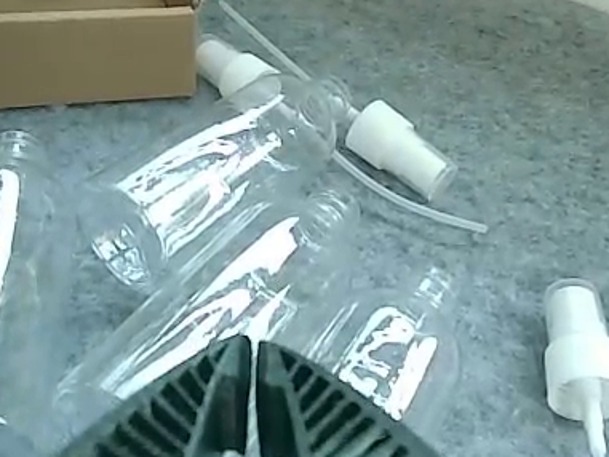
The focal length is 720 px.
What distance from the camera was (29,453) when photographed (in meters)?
0.19

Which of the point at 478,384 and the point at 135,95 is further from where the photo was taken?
the point at 135,95

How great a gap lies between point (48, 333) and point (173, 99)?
12.1 centimetres

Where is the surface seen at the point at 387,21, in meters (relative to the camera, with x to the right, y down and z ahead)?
(0.042, -0.105, 0.364)

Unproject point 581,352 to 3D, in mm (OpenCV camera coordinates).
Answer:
(81, 36, 213)

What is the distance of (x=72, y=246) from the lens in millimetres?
240

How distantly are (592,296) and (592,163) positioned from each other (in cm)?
9.1

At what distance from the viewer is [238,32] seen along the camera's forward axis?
0.34 meters

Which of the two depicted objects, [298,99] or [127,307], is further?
[298,99]

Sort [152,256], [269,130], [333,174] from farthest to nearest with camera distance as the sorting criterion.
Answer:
[333,174] > [269,130] > [152,256]

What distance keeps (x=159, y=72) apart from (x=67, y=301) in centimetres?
10.5

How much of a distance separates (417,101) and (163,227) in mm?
151

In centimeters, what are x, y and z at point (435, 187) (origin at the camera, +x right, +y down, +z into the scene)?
(5.0, -1.5, 27.2)

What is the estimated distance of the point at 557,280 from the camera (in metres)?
0.26

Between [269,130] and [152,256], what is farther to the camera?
[269,130]

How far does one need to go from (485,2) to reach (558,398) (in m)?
0.25

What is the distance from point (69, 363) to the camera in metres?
0.21

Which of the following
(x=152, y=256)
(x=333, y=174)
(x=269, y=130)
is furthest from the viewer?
(x=333, y=174)

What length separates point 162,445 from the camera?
9.9 cm

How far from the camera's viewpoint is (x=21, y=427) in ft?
0.64

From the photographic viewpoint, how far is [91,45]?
267mm

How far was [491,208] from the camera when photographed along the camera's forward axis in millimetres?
278

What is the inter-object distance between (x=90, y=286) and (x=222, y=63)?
0.370ft
